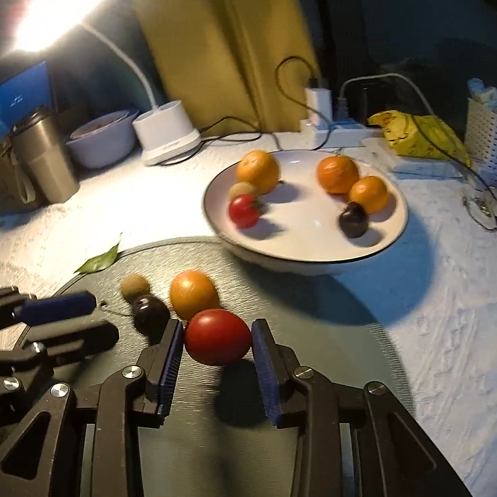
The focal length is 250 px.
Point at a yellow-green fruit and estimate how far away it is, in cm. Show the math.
Position in the image: (136, 285)
Endpoints: (121, 294), (147, 280)
Size in the image = sqrt((147 - 121)^2 + (294 - 280)^2) = 30 px
Real size: about 2.1 cm
Depth = focal length * real size / size in the image = 250 * 2.1 / 30 = 17.5 cm
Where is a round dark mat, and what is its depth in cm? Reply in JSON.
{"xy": [320, 340], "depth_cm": 13.4}
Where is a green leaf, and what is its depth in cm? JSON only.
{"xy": [99, 261], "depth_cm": 22.6}
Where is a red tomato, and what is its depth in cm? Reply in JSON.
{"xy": [218, 336], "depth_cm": 11.0}
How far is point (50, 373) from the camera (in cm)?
9.3
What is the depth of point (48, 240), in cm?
28.4
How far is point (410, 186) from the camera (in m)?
0.21
